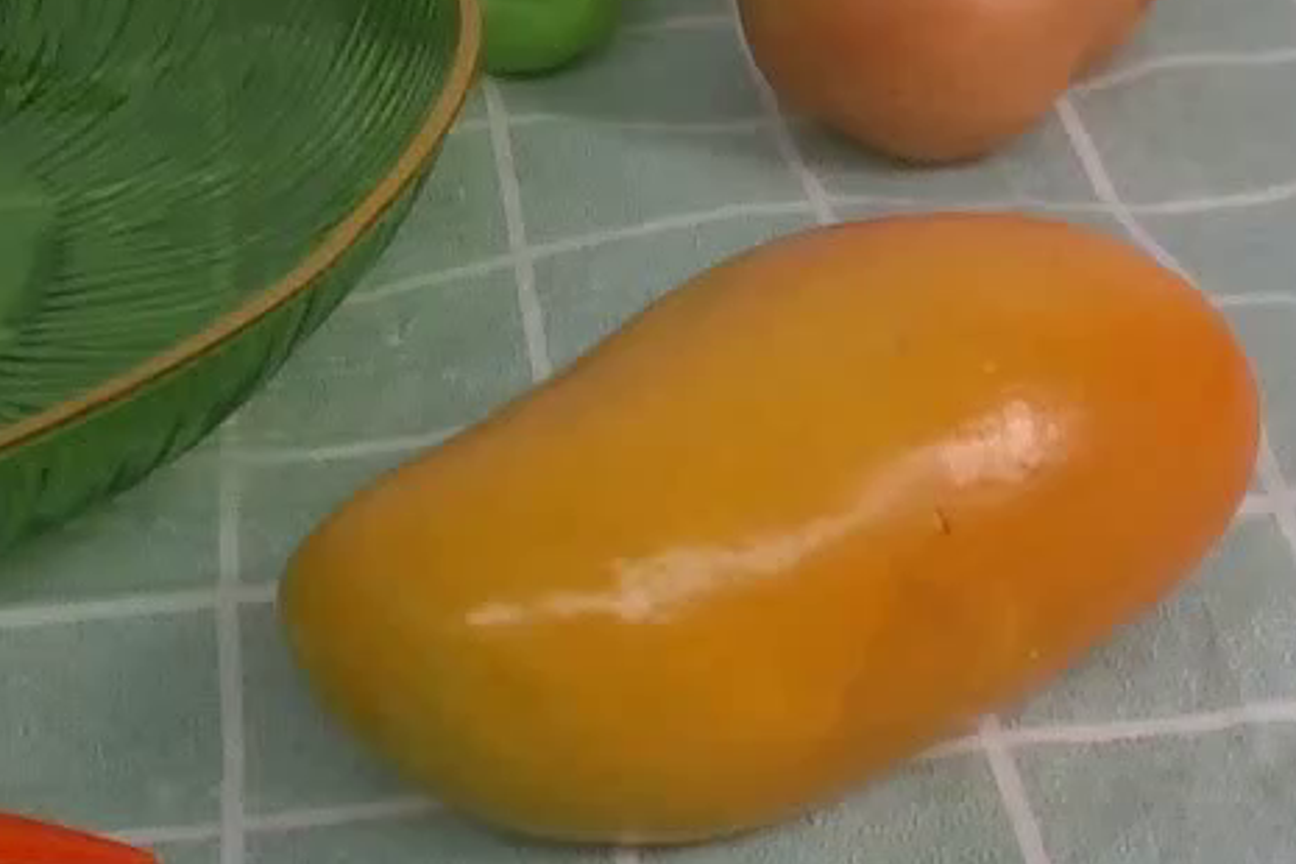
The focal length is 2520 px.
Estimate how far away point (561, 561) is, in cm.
28.0
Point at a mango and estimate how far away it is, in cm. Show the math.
Pixel: (870, 472)
Opposite edges: (393, 766), (1191, 287)
Span in the image = √((1191 − 393)² + (766 − 287)²) = 931 px
True span ≈ 11.3 cm
Depth = focal length × true span / span in the image = 2520 × 11.3 / 931 = 30.6 cm
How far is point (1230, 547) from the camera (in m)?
0.34
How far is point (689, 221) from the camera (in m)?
0.41
